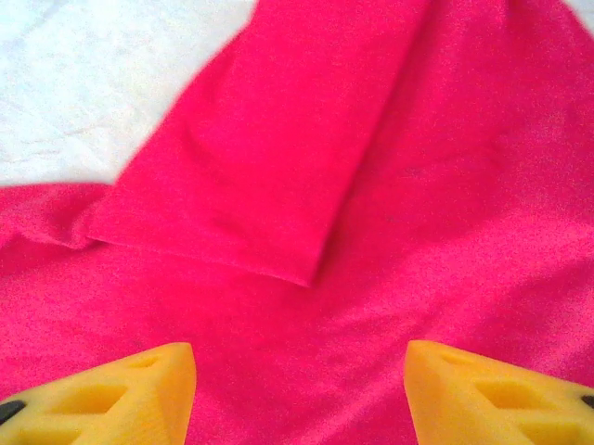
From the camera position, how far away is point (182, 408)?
0.09 meters

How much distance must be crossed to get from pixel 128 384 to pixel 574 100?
6.49 inches

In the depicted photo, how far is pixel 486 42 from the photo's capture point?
0.437ft

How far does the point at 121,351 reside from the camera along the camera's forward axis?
0.19m

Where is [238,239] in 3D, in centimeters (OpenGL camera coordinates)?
(-2.4, -0.7, -16.3)

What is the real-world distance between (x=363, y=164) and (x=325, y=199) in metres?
0.02

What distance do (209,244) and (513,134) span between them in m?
0.13

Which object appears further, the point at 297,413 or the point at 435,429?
the point at 297,413

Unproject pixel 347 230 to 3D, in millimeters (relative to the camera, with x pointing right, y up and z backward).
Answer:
(23, -3, -156)

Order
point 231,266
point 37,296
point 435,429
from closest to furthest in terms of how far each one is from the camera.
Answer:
point 435,429
point 231,266
point 37,296

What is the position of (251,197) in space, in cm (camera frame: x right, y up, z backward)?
(-1.8, 1.1, -16.0)

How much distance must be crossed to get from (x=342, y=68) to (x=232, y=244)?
0.287ft

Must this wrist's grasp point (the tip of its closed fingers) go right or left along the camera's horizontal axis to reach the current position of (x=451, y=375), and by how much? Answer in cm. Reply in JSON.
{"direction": "right", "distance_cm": 2.9}

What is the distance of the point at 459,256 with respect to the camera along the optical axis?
0.487 feet

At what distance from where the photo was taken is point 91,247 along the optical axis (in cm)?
18.1

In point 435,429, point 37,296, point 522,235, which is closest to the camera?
point 435,429

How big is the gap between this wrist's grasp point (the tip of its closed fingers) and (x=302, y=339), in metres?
0.08

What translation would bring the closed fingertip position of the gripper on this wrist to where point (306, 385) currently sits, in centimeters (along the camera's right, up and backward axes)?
(0.5, -4.0, -7.6)

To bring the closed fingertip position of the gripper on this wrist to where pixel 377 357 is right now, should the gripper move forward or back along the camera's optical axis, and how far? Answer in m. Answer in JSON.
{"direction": "forward", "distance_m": 0.070}

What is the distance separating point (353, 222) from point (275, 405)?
95 mm

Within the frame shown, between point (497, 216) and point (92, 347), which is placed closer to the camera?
point (497, 216)

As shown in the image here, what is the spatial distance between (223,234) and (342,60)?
0.09 m

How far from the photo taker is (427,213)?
5.82 inches

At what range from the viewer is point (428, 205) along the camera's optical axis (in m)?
0.15

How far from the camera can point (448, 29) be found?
0.14 metres

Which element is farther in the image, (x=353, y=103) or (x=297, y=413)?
(x=297, y=413)

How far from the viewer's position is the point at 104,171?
175 millimetres
